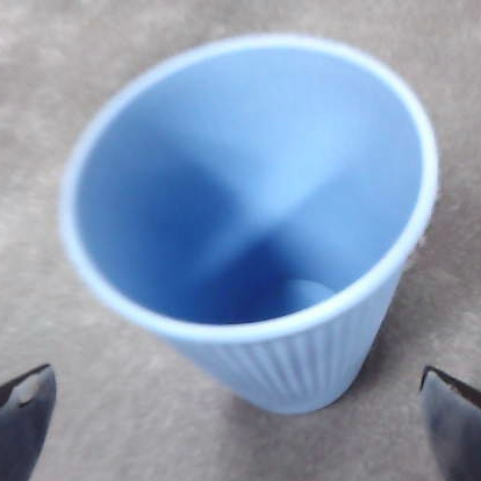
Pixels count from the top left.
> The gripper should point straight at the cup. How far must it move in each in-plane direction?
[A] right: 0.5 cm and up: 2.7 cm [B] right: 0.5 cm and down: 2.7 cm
[A] right: 0.5 cm and up: 2.7 cm
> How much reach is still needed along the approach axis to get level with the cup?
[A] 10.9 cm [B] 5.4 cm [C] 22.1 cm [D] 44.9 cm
[B] 5.4 cm
